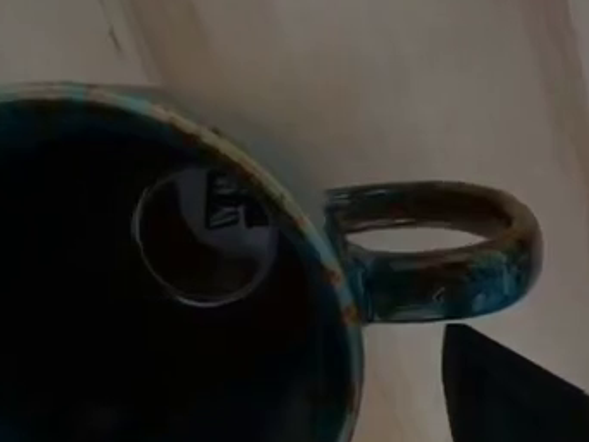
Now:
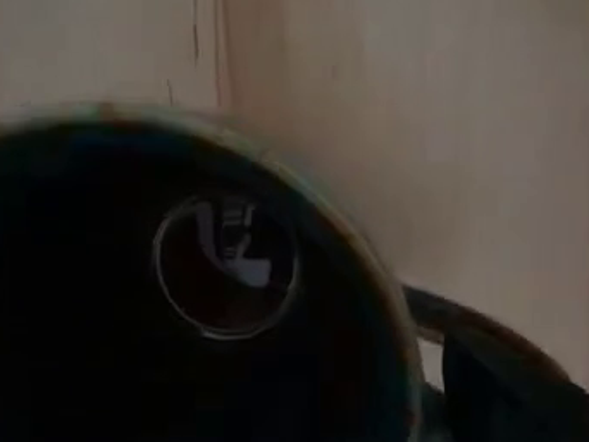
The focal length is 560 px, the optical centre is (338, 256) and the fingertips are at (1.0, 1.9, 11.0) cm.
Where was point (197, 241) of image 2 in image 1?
[179, 212]
